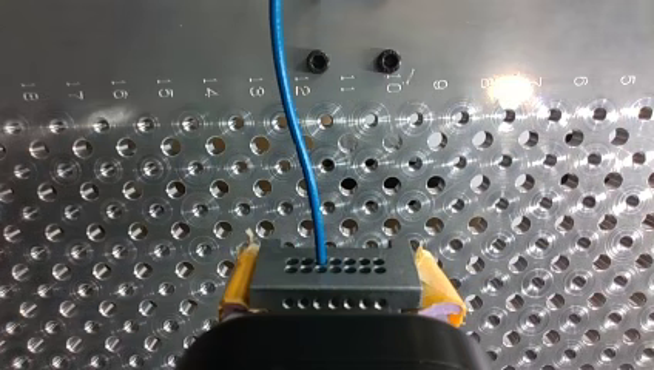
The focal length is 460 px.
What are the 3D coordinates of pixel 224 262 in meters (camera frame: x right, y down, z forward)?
(-0.051, 0.032, 0.226)

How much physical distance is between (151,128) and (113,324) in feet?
0.335

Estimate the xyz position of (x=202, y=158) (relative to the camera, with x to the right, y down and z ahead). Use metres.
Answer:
(-0.057, -0.018, 0.212)

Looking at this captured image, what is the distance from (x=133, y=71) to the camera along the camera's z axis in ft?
0.664

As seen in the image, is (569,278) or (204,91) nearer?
(204,91)

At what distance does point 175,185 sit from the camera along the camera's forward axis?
0.708 ft

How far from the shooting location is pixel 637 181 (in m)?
0.212

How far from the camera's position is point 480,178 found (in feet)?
0.705

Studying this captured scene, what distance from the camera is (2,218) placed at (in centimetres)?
22.0

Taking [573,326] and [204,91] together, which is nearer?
[204,91]

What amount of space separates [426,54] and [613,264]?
0.442 ft

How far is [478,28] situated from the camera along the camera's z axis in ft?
0.643

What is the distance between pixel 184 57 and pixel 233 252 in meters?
0.091

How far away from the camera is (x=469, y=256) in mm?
223

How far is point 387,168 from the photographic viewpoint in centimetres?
21.2

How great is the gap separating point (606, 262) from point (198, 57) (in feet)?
0.698

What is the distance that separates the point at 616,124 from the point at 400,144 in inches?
3.74

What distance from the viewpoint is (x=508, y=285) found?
22.7 cm

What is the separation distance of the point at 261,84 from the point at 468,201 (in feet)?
0.354

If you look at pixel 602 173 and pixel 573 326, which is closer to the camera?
pixel 602 173

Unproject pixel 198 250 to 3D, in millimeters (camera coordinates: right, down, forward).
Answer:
(-63, 25, 224)
